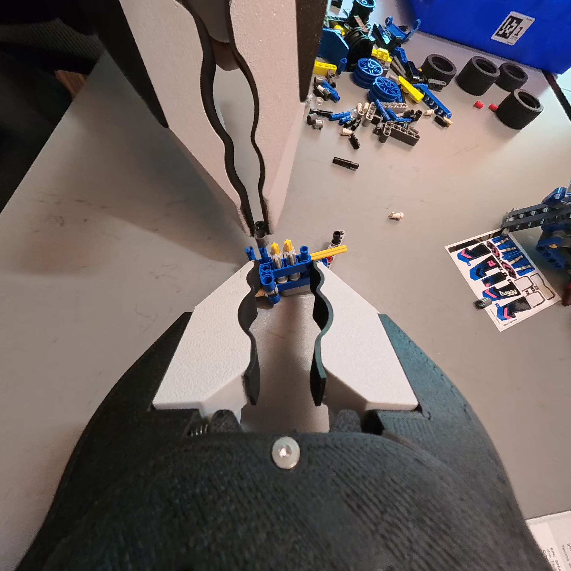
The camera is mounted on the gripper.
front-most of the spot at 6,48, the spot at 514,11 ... The spot at 6,48.
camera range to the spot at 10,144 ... 16.7 centimeters.
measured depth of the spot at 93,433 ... 5.6 centimeters.
